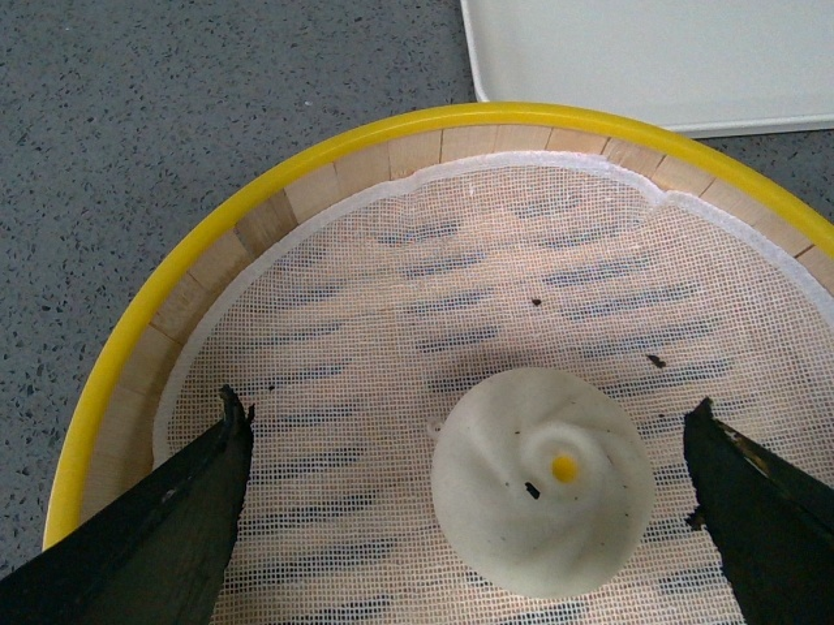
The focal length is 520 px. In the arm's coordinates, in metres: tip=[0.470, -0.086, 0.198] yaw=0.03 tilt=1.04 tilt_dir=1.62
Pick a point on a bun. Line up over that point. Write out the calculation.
Bun: at (541, 483)
Going straight down, the gripper lands at: (455, 463)
Error right in the picture ≈ 0.019 m
Error up in the picture ≈ -0.006 m
Picture right, in the arm's axes = (cos(yaw), sin(yaw)) = (cos(0.03), sin(0.03)) = (1.000, 0.030)
Picture up, in the arm's axes = (-sin(yaw), cos(yaw)) = (-0.030, 1.000)
Move = error right · picture right + error up · picture up = 0.019 · (1.000, 0.030) + (-0.006) · (-0.030, 1.000) = (0.019, -0.005) m
Target = tip + move = (0.470, -0.086) + (0.019, -0.005) = (0.489, -0.091) m
Distance to move = √(0.019² + (-0.005)²) = 0.01965 m
Lined up already (within 0.02 m)? 0.01965 < 0.02, so yes
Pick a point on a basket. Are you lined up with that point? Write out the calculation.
Basket: at (652, 59)
Going straight down, the gripper lands at: (455, 463)
Error right in the picture ≈ 0.103 m
Error up in the picture ≈ 0.206 m
Picture right, in the arm's axes = (cos(yaw), sin(yaw)) = (cos(0.03), sin(0.03)) = (1.000, 0.030)
Picture up, in the arm's axes = (-sin(yaw), cos(yaw)) = (-0.030, 1.000)
Move = error right · picture right + error up · picture up = 0.103 · (1.000, 0.030) + 0.206 · (-0.030, 1.000) = (0.097, 0.209) m
Target = tip + move = (0.470, -0.086) + (0.097, 0.209) = (0.567, 0.123) m
Distance to move = √(0.097² + 0.209²) = 0.230 m
Lined up (within 0.02 m)? 0.230 ≥ 0.02, so no
